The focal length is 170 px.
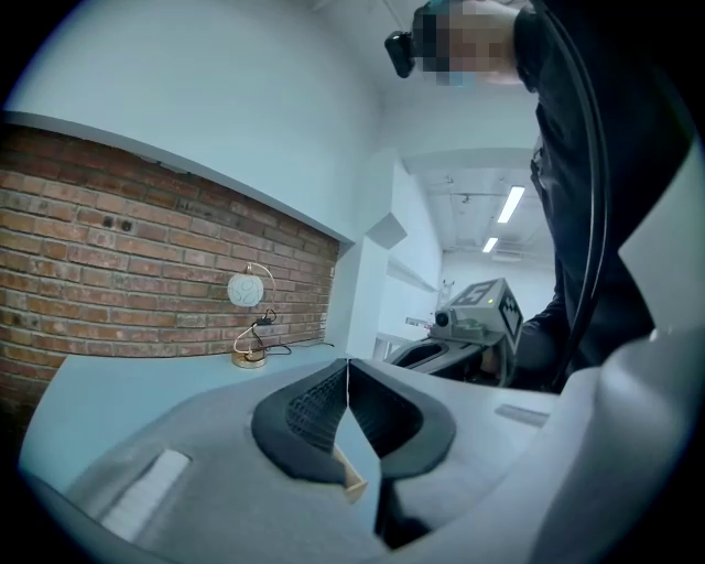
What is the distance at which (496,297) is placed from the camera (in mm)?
133

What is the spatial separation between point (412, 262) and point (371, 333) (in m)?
1.312

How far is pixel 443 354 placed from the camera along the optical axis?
14.0cm

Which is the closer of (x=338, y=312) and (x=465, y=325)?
(x=465, y=325)

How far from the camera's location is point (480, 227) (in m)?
3.008

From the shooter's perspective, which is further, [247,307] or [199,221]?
[247,307]

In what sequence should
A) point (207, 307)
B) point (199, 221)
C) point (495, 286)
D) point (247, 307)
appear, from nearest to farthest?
point (495, 286)
point (199, 221)
point (207, 307)
point (247, 307)

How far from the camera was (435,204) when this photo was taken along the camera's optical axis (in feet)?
9.065

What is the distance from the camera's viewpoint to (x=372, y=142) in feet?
3.539

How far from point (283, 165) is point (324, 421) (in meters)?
0.787

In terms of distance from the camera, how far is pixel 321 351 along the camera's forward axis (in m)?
0.862

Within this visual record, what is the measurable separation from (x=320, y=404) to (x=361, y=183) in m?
1.202

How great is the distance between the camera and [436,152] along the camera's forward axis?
0.882 meters

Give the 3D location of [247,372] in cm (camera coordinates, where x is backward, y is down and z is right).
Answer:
(-51.5, 33.9, -37.7)

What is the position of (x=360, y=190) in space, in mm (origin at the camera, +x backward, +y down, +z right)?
(-1025, -610, 76)

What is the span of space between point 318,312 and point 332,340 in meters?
0.210

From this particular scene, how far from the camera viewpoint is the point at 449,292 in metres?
4.212

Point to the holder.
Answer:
[353, 483]
